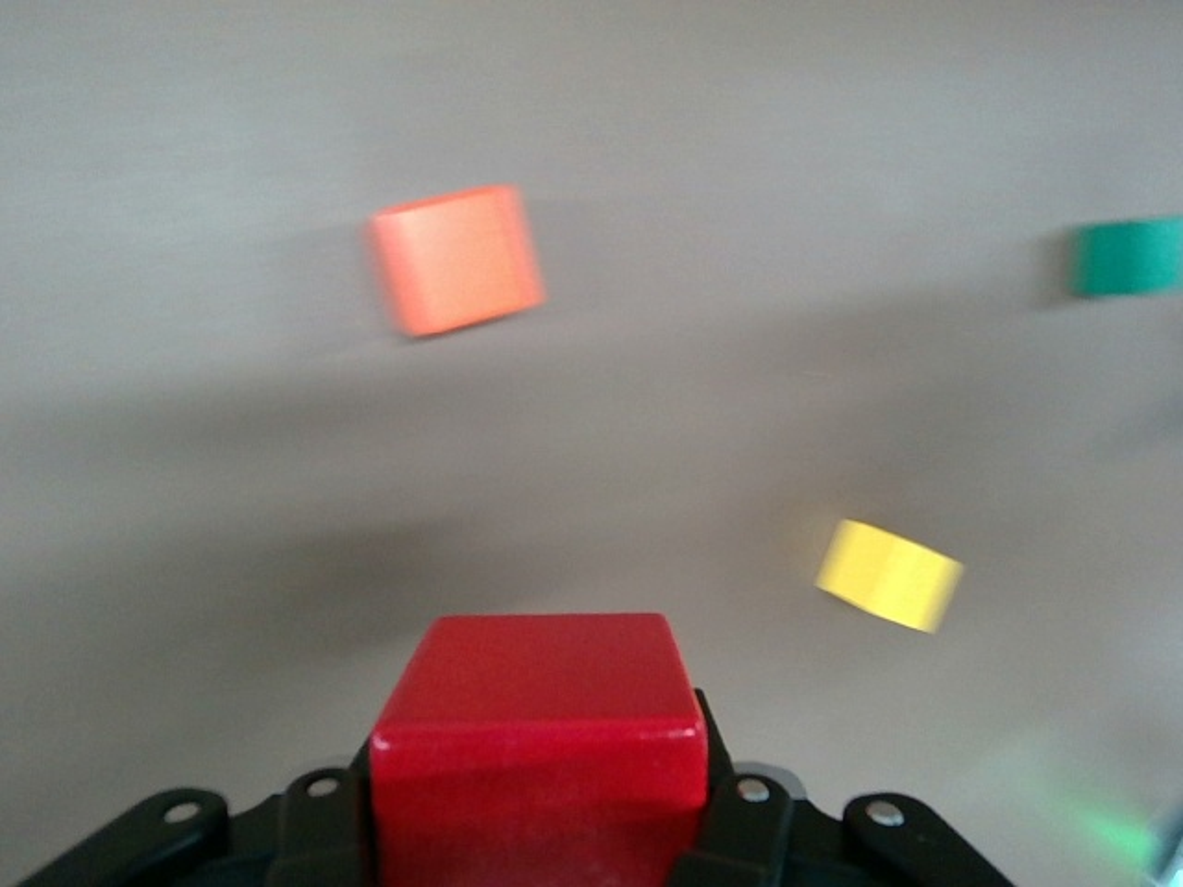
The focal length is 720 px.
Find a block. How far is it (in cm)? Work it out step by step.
Position in the image: (540, 740)
Endpoints: (370, 750), (705, 750)
Apparent size = 705 - 370 = 335 px
Actual size ~ 5.1 cm
Depth = focal length * actual size / apparent size = 720 * 5.1 / 335 = 11.0 cm
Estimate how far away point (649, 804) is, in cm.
10.9
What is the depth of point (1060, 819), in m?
0.671
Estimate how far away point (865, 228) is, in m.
0.429
